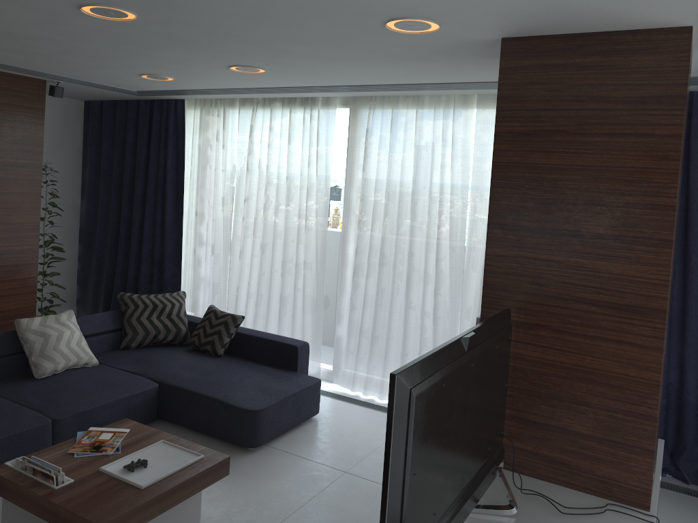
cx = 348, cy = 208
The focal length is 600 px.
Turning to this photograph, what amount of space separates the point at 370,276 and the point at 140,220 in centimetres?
280

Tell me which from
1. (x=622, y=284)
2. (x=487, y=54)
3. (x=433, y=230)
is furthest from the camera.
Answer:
(x=433, y=230)

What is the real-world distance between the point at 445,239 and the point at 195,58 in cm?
232

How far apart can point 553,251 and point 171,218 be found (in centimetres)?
446

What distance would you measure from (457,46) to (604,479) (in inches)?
84.6

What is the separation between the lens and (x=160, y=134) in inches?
249

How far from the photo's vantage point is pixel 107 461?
302 cm

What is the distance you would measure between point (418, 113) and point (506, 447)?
2.77 m

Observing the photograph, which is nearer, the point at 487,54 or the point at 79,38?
the point at 487,54

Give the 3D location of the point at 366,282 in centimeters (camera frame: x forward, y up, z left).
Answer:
(511, -64, -15)

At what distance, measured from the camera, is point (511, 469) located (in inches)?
112

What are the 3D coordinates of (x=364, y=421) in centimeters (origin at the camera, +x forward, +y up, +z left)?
(461, -164, -12)

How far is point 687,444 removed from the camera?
12.8ft

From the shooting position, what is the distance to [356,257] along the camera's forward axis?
5.12m

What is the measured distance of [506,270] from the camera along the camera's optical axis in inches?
112

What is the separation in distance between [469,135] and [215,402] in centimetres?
271

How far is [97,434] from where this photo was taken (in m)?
3.28

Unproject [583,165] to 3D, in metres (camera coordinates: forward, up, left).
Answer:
(2.68, 0.19, -1.04)

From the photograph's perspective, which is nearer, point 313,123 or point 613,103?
point 613,103

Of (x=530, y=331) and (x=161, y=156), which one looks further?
(x=161, y=156)

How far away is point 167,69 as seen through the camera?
4.37 metres

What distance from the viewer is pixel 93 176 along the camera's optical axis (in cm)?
682

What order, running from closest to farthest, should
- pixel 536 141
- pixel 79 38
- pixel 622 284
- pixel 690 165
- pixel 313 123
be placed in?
pixel 622 284 → pixel 536 141 → pixel 79 38 → pixel 690 165 → pixel 313 123
